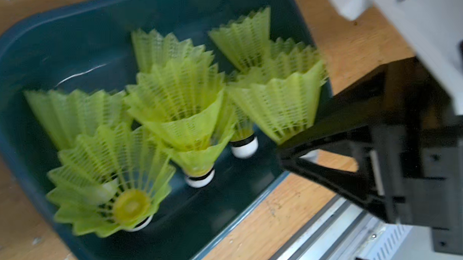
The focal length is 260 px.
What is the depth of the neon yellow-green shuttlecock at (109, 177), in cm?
15.9
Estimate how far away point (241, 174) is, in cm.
24.8
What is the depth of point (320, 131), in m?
0.148
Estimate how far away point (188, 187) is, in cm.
23.4
